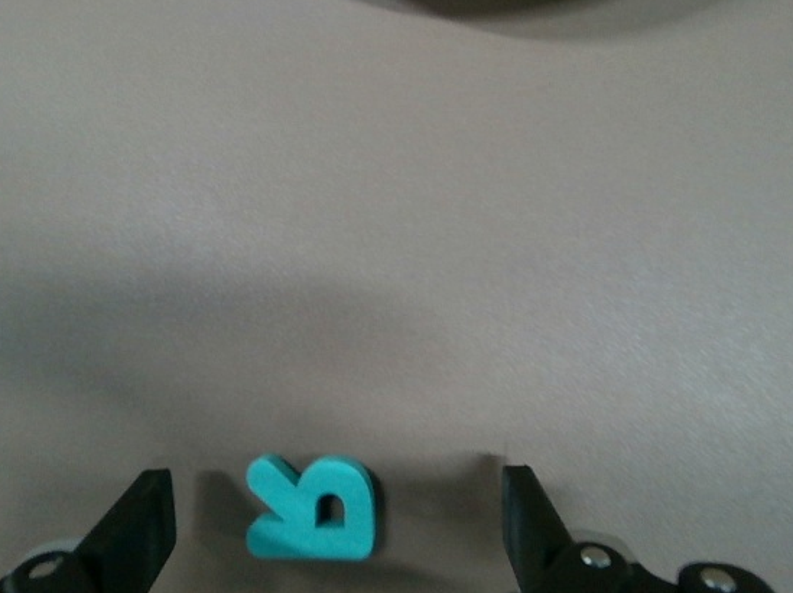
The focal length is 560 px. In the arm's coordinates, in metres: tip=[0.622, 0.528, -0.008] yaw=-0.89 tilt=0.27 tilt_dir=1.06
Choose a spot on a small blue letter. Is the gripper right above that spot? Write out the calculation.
Small blue letter: pixel (296, 530)
Where the gripper would land: (338, 475)
Offset right in the image ≈ -0.009 m
Offset up in the image ≈ -0.012 m
Image right, in the arm's axes = (cos(yaw), sin(yaw)) = (cos(-0.89), sin(-0.89)) = (0.629, -0.777)
Image up, in the arm's axes = (-sin(yaw), cos(yaw)) = (0.777, 0.629)
Move = offset right · image right + offset up · image up = -0.009 · (0.629, -0.777) + (-0.012) · (0.777, 0.629) = (-0.015, -0.001) m
Target = tip + move = (0.622, 0.528) + (-0.015, -0.001) = (0.607, 0.527) m
Length of the move = √((-0.015)² + (-0.001)²) = 0.015 m
Lined up (within 0.02 m)? 0.015 < 0.02, so yes
